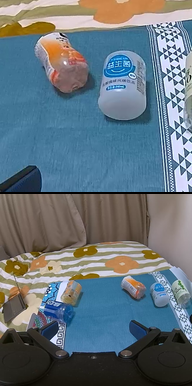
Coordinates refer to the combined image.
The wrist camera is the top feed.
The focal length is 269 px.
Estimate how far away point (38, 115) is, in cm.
37.1
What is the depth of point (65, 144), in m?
0.342
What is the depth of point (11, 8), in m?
0.909
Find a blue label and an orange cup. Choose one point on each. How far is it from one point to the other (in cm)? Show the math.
Blue label: pixel (118, 65), depth ≈ 34.1 cm
Orange cup: pixel (63, 67), depth ≈ 35.3 cm
Gap across the image ≈ 7.5 cm
Depth gap = 35.3 - 34.1 = 1.2 cm
Straight-line distance = √(gap across the image² + depth gap²) = √(7.5² + 1.2²) = 7.6 cm
